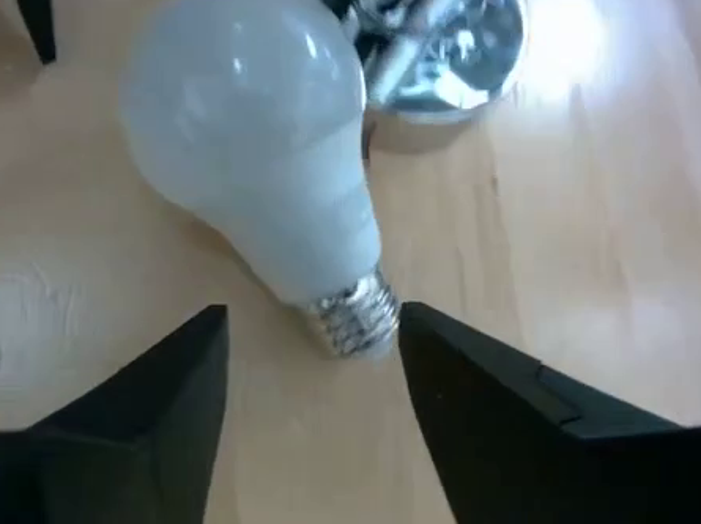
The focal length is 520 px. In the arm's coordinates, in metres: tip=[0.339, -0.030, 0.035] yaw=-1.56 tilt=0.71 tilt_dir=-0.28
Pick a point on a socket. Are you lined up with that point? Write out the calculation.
Socket: pixel (448, 35)
Going straight down, the gripper lands at: (282, 349)
Gap right in the picture ≈ 0.047 m
Gap up in the picture ≈ 0.097 m
Picture right, in the arm's axes = (cos(yaw), sin(yaw)) = (cos(-1.56), sin(-1.56)) = (0.011, -1.000)
Picture up, in the arm's axes = (-sin(yaw), cos(yaw)) = (1.000, 0.011)
Move = gap right * picture right + gap up * picture up = 0.047 * (0.011, -1.000) + 0.097 * (1.000, 0.011) = (0.098, -0.046) m
New position = tip + move = (0.339, -0.030) + (0.098, -0.046) = (0.437, -0.076) m
Distance to move = sqrt(0.098^2 + (-0.046)^2) = 0.108 m
Lined up (within 0.02 m)? 0.108 >= 0.02, so no
